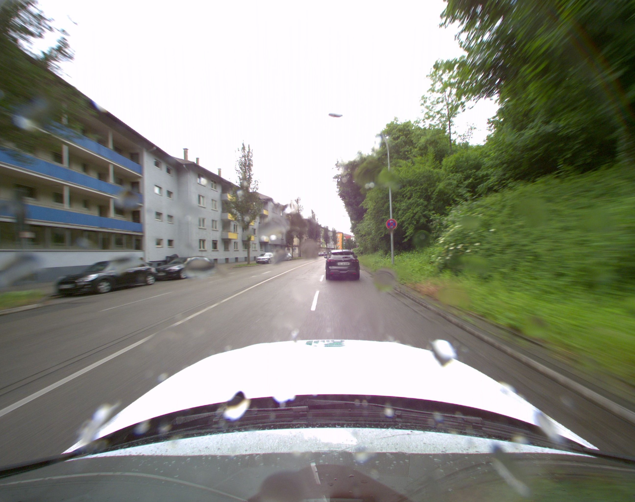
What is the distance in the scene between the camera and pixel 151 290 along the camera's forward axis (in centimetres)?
1039

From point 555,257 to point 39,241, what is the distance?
2408 cm

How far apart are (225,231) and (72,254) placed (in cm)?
2101

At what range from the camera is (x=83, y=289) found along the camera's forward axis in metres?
9.76

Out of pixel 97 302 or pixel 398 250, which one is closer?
pixel 97 302

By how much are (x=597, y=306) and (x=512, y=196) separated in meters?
7.24

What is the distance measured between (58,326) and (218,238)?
28.8m

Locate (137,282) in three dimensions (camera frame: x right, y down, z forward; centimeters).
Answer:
(-932, 162, 1202)

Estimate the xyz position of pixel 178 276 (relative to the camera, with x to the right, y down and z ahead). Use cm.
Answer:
(-917, 168, 1517)

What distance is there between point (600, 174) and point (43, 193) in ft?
88.6

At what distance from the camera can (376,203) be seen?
18772 millimetres

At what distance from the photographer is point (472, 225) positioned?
8.82 metres

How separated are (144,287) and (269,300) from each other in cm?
843

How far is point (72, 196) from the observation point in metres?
16.6

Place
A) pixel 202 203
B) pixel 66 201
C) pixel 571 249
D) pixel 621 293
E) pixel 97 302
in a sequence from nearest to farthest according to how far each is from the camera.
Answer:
pixel 621 293, pixel 571 249, pixel 97 302, pixel 66 201, pixel 202 203

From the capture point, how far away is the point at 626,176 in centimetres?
604

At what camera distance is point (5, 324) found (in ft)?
18.7

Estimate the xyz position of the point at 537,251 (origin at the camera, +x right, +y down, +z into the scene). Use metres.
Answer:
(4.76, 0.05, 5.25)

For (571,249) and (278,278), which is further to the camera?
(278,278)

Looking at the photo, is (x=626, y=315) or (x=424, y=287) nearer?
(x=626, y=315)

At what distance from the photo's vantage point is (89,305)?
25.2 ft

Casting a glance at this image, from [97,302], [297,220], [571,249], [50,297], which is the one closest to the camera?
[571,249]

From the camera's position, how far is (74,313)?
6.54 meters
